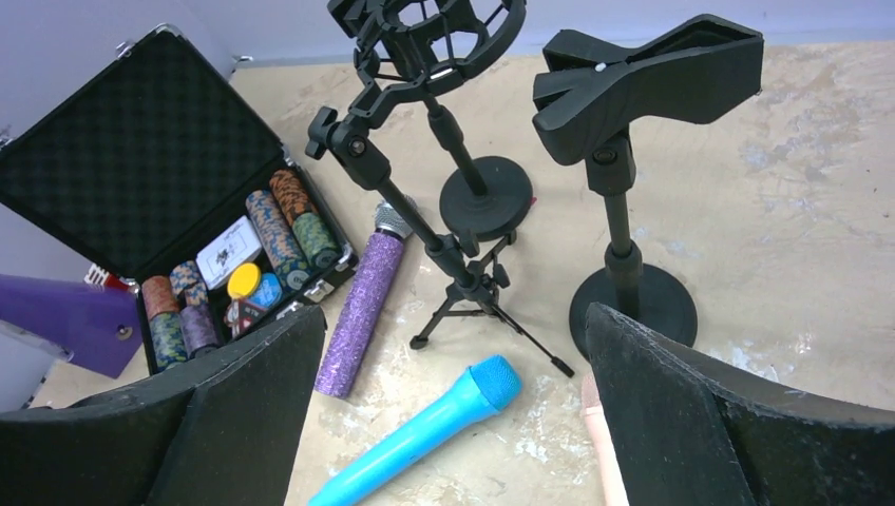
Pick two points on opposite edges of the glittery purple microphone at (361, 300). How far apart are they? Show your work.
Actual span ≈ 3.8 cm
Edges: (348, 295), (381, 307)
Span in the image = √((381 - 348)² + (307 - 295)²) = 35 px
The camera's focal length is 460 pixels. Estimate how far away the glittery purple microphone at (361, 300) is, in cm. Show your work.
Distance from the camera = focal length × actual span / span in the image = 460 × 3.8 / 35 = 49.9 cm
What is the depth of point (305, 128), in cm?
72.2
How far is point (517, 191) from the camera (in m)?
0.510
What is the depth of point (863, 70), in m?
0.446
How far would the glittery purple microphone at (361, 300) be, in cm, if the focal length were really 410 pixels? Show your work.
Distance from the camera = focal length × actual span / span in the image = 410 × 3.8 / 35 = 44.5 cm
